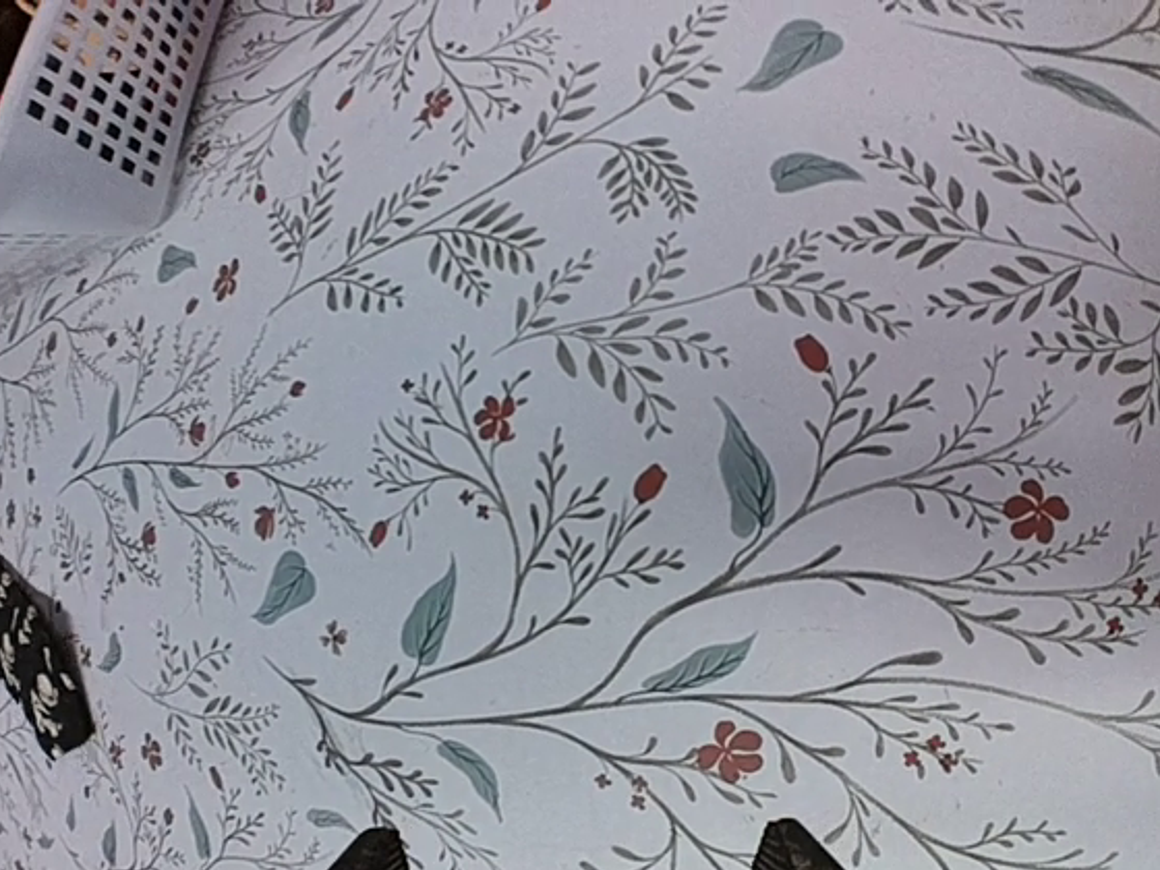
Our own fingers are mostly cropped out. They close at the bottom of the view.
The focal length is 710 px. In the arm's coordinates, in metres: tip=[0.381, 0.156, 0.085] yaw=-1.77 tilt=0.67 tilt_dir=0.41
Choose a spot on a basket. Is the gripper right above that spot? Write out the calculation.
Basket: at (77, 160)
Where the gripper would land: (709, 734)
Offset right in the picture ≈ -0.210 m
Offset up in the picture ≈ 0.195 m
Picture right, in the arm's axes = (cos(yaw), sin(yaw)) = (cos(-1.77), sin(-1.77)) = (-0.198, -0.980)
Picture up, in the arm's axes = (-sin(yaw), cos(yaw)) = (0.980, -0.198)
Move = offset right × picture right + offset up × picture up = -0.210 × (-0.198, -0.980) + 0.195 × (0.980, -0.198) = (0.233, 0.167) m
Goal = tip + move = (0.381, 0.156) + (0.233, 0.167) = (0.614, 0.323) m
Length of the move = √(0.233² + 0.167²) = 0.287 m
Lined up (within 0.02 m)? 0.287 ≥ 0.02, so no
